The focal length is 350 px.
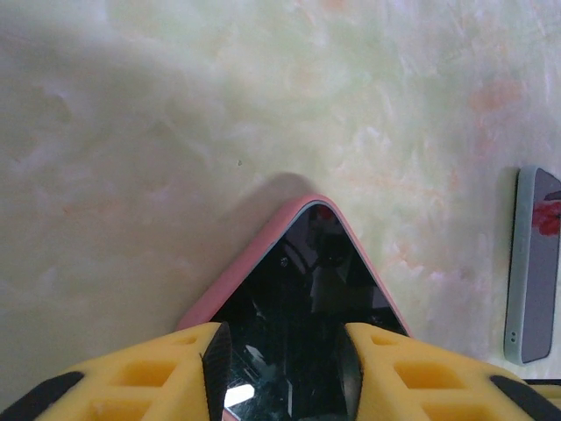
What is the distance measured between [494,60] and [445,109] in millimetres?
82

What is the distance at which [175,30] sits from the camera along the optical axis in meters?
0.100

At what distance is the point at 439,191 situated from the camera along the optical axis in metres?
0.192

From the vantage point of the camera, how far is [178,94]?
0.101 meters

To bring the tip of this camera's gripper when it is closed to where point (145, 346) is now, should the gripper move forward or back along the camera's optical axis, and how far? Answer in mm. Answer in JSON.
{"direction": "back", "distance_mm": 21}

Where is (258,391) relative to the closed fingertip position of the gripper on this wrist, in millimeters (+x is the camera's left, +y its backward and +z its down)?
(8, -9, 25)

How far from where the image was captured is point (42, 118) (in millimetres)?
81

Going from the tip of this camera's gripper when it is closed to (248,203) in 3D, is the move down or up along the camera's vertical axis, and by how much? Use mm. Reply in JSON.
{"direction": "up", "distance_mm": 32}

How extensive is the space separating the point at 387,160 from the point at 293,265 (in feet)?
0.266

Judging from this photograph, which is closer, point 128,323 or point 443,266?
point 128,323

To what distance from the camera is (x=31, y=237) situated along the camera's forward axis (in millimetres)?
80

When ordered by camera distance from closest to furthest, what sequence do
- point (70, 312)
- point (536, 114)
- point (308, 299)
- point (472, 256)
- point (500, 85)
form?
point (70, 312) < point (308, 299) < point (472, 256) < point (500, 85) < point (536, 114)

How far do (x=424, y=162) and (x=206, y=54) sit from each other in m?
0.128

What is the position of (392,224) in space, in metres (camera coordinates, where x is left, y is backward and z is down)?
(-0.054, -0.165, 0.007)

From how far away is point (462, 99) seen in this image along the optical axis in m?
0.208

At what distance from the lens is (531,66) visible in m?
0.279

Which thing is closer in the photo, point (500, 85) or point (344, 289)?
point (344, 289)

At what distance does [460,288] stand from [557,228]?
14.5 centimetres

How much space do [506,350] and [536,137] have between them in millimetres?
178

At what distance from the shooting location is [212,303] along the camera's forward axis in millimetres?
99

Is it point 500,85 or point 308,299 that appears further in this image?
point 500,85

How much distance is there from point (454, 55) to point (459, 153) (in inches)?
2.25

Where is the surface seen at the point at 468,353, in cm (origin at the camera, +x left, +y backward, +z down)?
(-11.9, -21.6, 9.1)

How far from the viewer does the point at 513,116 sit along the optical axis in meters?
0.257

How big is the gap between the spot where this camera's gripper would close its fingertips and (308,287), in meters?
0.022

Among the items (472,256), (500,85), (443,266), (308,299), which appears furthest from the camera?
(500,85)

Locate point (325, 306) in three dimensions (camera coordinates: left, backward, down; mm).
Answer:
(-16, -119, 33)
